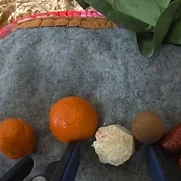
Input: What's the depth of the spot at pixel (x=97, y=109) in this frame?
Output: 14 centimetres
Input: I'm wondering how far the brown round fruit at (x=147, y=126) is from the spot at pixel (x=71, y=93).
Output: 7 centimetres
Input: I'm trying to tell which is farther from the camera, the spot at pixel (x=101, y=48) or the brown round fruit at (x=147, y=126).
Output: the spot at pixel (x=101, y=48)
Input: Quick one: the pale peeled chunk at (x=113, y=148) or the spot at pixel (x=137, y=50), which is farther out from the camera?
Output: the spot at pixel (x=137, y=50)
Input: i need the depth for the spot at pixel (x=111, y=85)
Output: 14 centimetres
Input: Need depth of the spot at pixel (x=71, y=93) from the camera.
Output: 15 centimetres
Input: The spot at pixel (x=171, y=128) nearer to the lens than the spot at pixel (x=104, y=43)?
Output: yep
